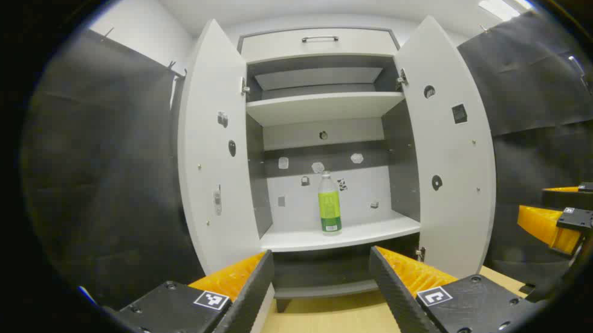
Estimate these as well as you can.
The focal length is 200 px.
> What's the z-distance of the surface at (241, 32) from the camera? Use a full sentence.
The z-distance from the camera to the surface at (241, 32) is 53.6 inches.
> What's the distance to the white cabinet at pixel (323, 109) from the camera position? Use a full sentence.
From the lens, the white cabinet at pixel (323, 109) is about 23.0 inches away.
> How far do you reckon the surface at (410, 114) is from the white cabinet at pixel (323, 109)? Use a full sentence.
Measured point to point, the surface at (410, 114) and the white cabinet at pixel (323, 109) are 10.6 inches apart.
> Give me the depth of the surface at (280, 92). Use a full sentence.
Relative to the camera, the surface at (280, 92) sits at a depth of 28.6 inches.
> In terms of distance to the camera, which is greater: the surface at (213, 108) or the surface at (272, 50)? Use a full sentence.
Looking at the surface at (213, 108) and the surface at (272, 50), the one further back is the surface at (272, 50).
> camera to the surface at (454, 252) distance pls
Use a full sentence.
Seen from the camera, the surface at (454, 252) lies at a depth of 10.3 inches.
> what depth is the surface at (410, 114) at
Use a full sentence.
Relative to the camera, the surface at (410, 114) sits at a depth of 17.4 inches.
